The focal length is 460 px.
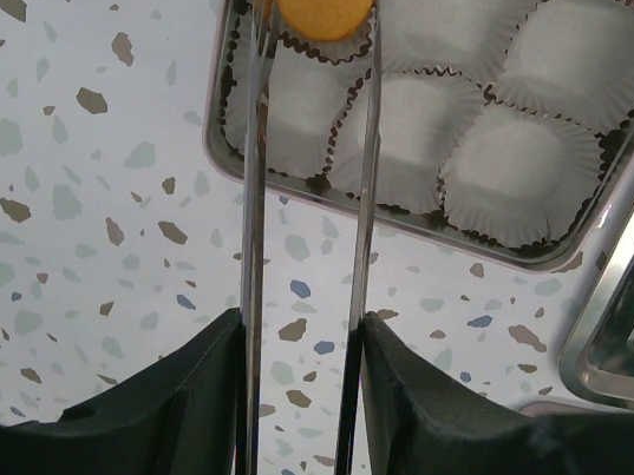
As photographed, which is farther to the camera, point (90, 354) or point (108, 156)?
point (90, 354)

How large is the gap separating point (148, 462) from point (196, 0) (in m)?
0.24

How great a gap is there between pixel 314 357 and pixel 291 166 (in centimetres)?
15.5

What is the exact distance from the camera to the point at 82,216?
312 millimetres

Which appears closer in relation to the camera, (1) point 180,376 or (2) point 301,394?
(1) point 180,376

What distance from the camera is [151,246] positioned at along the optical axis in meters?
0.31

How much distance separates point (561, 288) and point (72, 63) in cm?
31.9

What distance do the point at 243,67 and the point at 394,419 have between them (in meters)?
0.19

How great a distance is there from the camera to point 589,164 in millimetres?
210

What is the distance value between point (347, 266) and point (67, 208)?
19.1cm

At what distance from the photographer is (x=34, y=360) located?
38.6cm

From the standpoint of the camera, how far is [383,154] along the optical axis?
252 millimetres

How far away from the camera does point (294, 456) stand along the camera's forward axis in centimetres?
39.1

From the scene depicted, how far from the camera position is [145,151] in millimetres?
282

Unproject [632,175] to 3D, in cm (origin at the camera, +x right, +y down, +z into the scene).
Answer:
(17.0, -3.4, 24.2)

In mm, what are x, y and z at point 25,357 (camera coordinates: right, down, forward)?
(-245, 101, 387)

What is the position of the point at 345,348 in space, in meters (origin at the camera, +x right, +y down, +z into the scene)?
(0.020, 0.079, 0.327)

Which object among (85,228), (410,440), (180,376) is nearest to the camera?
(410,440)

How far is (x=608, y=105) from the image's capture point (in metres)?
0.21

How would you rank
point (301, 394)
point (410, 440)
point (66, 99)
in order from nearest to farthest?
point (410, 440)
point (66, 99)
point (301, 394)

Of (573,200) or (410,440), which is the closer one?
(410,440)

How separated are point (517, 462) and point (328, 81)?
229 mm

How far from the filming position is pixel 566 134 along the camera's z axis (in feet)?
0.72
